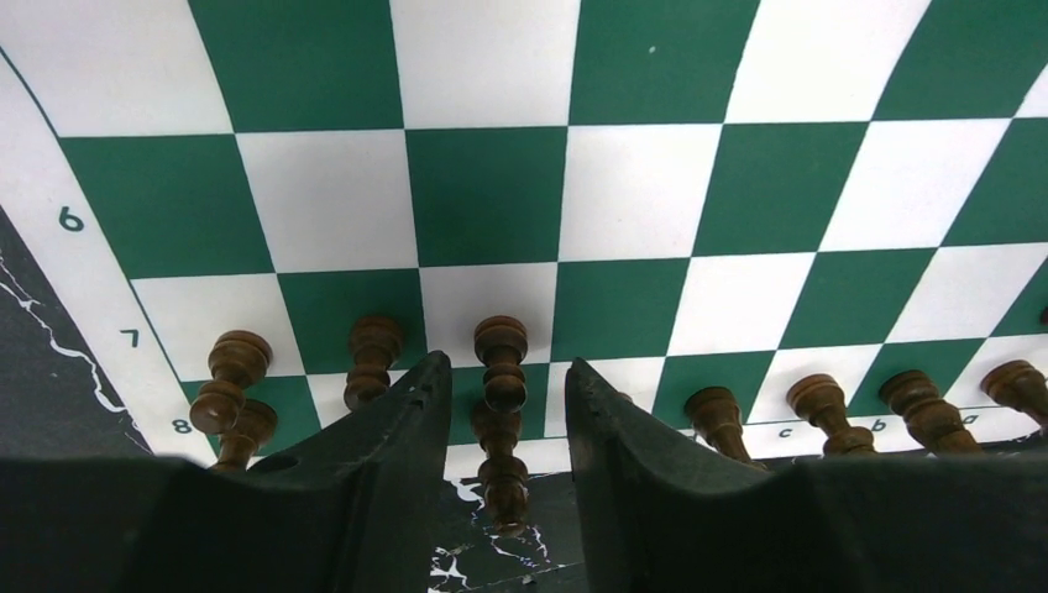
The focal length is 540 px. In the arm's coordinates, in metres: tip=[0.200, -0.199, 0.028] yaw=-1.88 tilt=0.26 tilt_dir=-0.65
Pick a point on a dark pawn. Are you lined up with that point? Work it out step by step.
Dark pawn: pixel (501, 352)
Spot straight below the gripper: (505, 365)
Error right in the image ≈ -0.001 m
Error up in the image ≈ 0.004 m
Image right, in the arm's axes = (cos(yaw), sin(yaw)) = (cos(-1.88), sin(-1.88)) = (-0.304, -0.953)
Image up, in the arm's axes = (-sin(yaw), cos(yaw)) = (0.953, -0.304)
Move = error right * image right + error up * image up = -0.001 * (-0.304, -0.953) + 0.004 * (0.953, -0.304) = (0.004, 0.000) m
New position = tip + move = (0.200, -0.199) + (0.004, 0.000) = (0.204, -0.199) m
Distance to move = sqrt(0.004^2 + 0.000^2) = 0.004 m
Lined up (within 0.02 m)? 0.004 < 0.02, so yes
